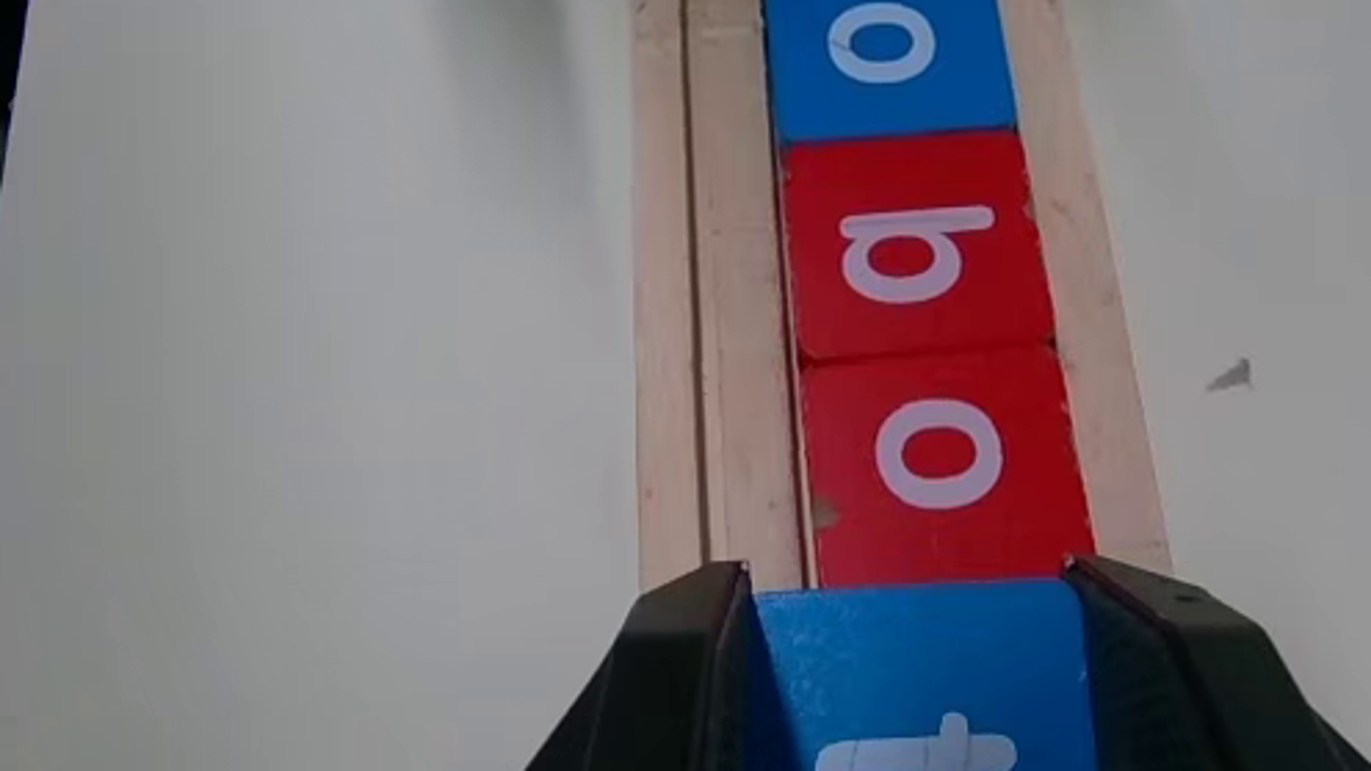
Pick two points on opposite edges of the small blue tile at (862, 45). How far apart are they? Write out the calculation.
Physical size ≈ 3.0 cm
Edge pixels: (768, 53), (1002, 35)
Apparent size = √((1002 − 768)² + (53 − 35)²) = 235 px
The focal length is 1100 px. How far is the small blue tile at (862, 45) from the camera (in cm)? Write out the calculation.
Depth = focal length × physical size ÷ apparent size = 1100 × 3.0 ÷ 235 = 14.0 cm
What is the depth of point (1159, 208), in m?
0.156
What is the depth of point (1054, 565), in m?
0.106
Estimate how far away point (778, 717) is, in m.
0.095
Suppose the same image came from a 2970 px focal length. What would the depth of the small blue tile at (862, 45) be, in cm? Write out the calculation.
Depth = focal length × physical size ÷ apparent size = 2970 × 3.0 ÷ 235 = 37.9 cm
